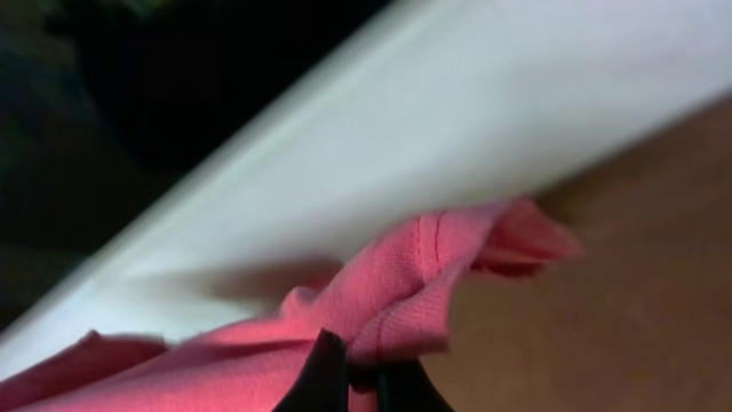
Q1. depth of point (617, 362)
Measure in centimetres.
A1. Roughly 44.7 centimetres.

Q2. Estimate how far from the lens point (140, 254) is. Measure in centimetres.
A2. Point (140, 254) sits about 60.2 centimetres away.

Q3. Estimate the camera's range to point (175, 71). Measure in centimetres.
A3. Depth: 51.8 centimetres.

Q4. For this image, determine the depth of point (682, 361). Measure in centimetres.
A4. Around 41.4 centimetres.

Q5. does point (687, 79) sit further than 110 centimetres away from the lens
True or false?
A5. false

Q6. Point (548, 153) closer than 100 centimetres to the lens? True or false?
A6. true

